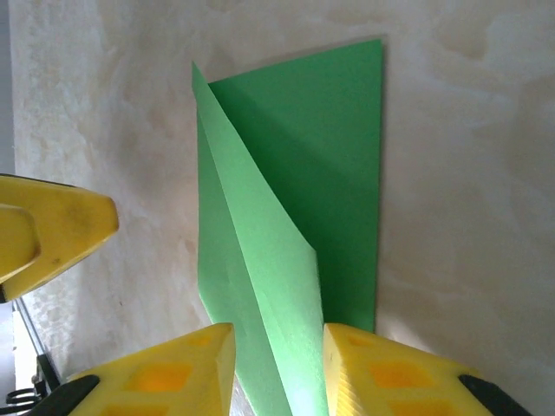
Operator: How much lateral travel brings the tool tip in line with the plane at <286, 208>? (in mm) A rough figure will do.
Robot: right by 3 millimetres
Operator: wrist view, how much up or down to line the jaws with the plane at <286, 208>? (in mm) A rough figure will do.
Robot: up by 19 millimetres
